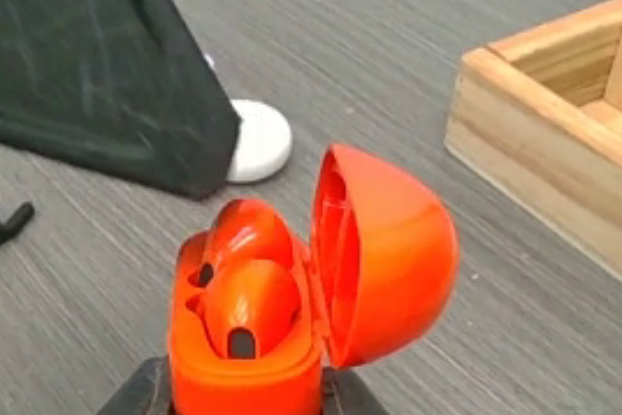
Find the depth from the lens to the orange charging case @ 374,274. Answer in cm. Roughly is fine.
11

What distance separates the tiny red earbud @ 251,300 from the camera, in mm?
118

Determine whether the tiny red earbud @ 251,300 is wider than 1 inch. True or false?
false

